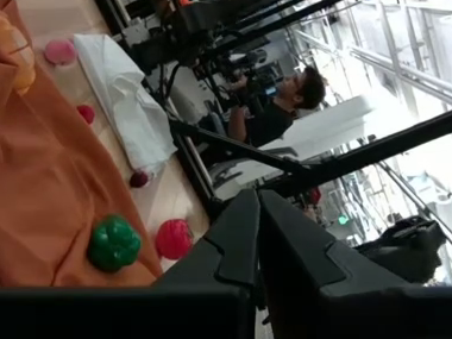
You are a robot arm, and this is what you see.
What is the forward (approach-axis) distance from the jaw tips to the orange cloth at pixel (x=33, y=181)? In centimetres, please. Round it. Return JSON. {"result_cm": 19}
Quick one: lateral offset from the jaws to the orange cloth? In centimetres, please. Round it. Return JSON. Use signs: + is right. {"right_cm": -17}
